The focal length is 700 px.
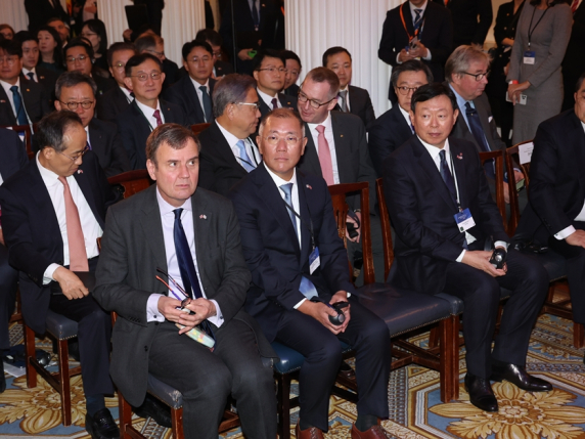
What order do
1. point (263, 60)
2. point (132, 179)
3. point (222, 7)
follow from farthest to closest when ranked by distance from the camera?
1. point (222, 7)
2. point (263, 60)
3. point (132, 179)

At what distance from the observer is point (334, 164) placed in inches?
166

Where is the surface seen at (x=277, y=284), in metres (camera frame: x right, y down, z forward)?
(-0.06, 0.27, 2.89)

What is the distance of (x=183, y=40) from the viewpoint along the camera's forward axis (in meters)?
8.07

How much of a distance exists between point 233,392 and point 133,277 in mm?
575

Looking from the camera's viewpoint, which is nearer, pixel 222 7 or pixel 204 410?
pixel 204 410

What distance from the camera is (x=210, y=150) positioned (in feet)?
12.4

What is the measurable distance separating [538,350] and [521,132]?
329 cm

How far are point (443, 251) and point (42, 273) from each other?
182cm

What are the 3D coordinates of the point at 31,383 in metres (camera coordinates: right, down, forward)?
(-1.28, 0.80, 3.41)

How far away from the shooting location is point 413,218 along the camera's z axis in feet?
11.0

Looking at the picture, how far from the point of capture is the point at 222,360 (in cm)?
257

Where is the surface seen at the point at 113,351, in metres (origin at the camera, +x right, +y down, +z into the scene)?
(-0.69, 0.50, 2.67)

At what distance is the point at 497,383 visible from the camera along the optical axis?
345cm

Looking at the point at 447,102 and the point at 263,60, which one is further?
the point at 263,60

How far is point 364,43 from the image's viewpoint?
18.4 feet

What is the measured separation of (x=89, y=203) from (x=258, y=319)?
1.07 meters

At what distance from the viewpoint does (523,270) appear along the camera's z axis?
341cm

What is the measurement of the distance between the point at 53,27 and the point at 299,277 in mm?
5852

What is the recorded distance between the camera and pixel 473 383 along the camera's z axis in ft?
10.7

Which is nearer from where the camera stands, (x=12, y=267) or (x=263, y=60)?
(x=12, y=267)

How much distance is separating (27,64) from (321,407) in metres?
5.17

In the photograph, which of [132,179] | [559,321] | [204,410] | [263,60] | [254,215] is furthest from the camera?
[263,60]
